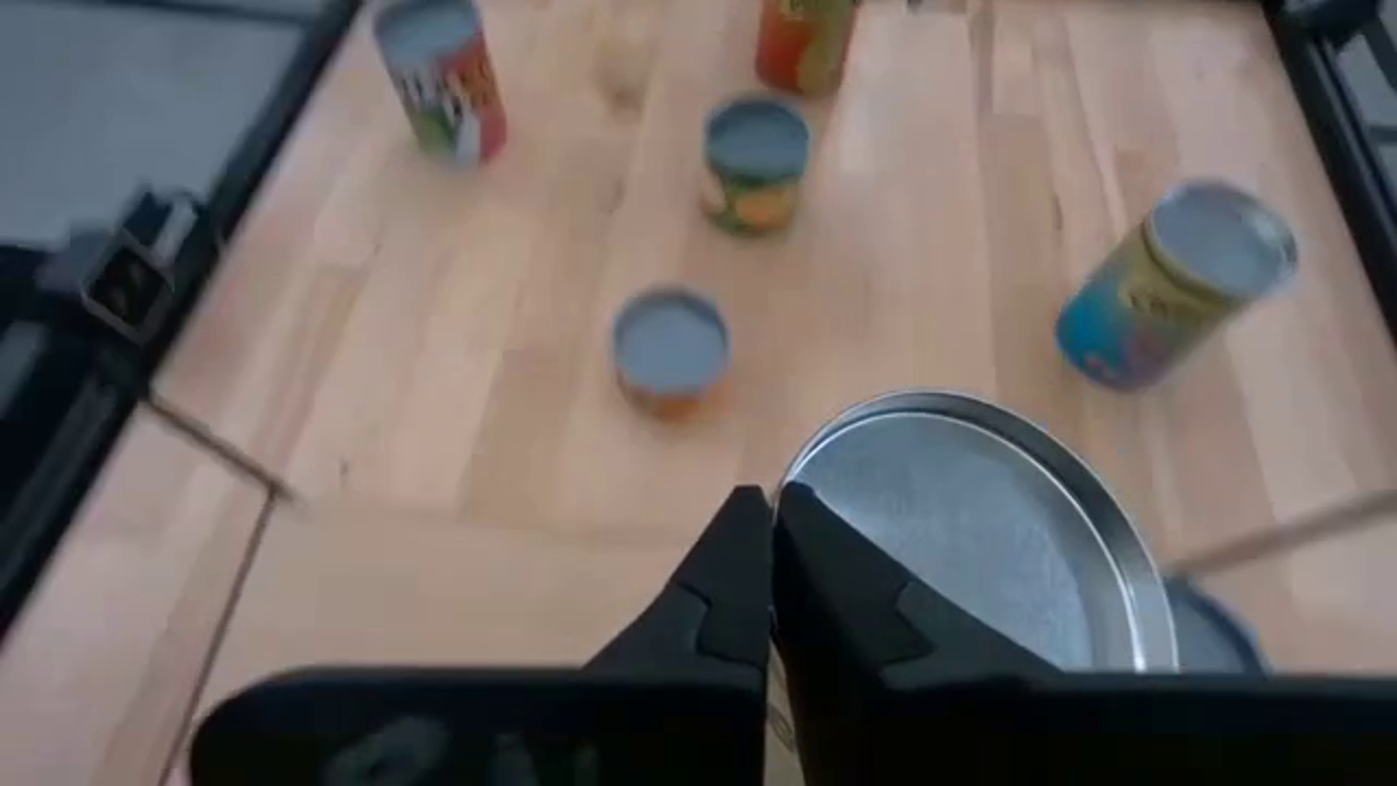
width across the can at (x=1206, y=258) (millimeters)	61
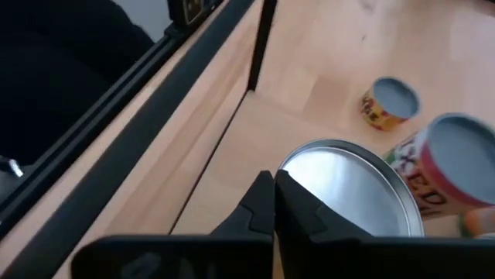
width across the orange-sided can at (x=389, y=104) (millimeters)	73
